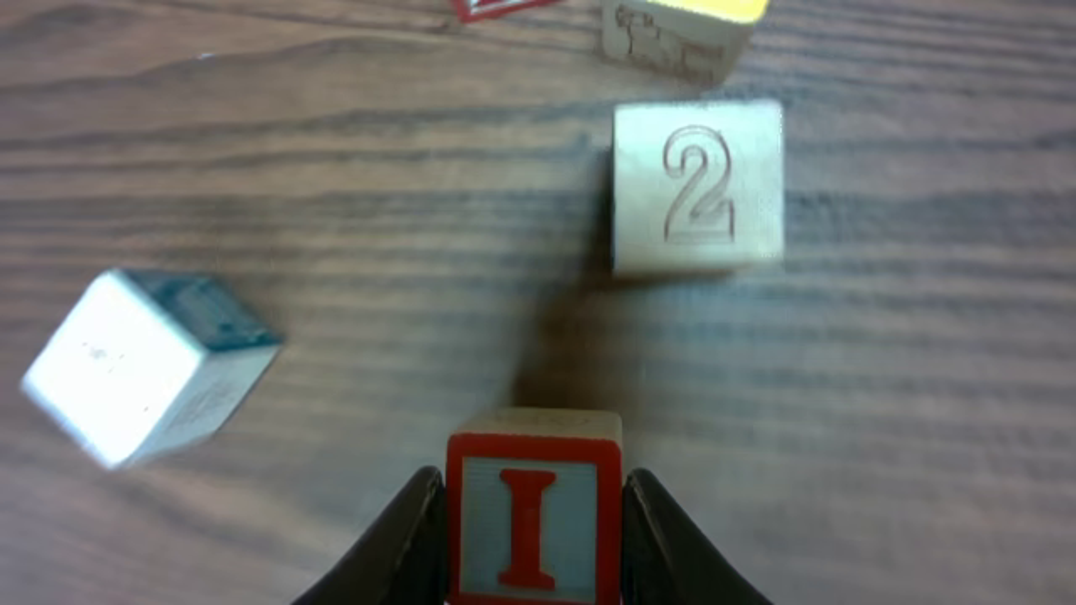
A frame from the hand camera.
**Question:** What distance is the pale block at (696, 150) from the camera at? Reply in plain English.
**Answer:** The depth of the pale block at (696, 150) is 9.8 centimeters.

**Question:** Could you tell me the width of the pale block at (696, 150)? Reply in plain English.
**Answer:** In reality, the pale block at (696, 150) is 3.0 centimeters wide.

